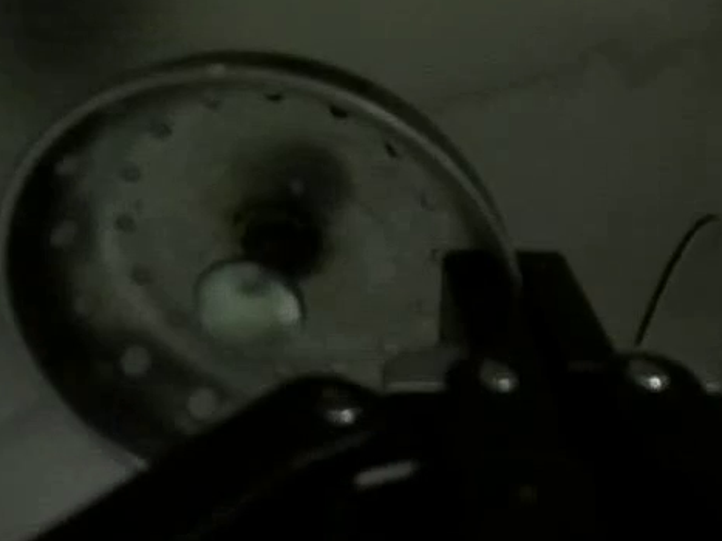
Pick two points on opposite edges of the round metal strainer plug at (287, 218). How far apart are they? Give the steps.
Physical span ≈ 7.6 cm
Opposite edges: (9, 306), (464, 163)
Apparent span = √((464 - 9)² + (306 - 163)²) = 477 px
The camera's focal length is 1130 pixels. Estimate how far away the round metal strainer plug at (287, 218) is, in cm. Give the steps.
Distance from the camera = focal length × physical span / apparent span = 1130 × 7.6 / 477 = 18.0 cm
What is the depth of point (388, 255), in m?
0.174
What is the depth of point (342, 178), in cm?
17.1
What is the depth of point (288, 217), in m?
0.174
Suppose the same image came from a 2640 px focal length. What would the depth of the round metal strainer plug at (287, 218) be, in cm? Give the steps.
Distance from the camera = focal length × physical span / apparent span = 2640 × 7.6 / 477 = 42.1 cm
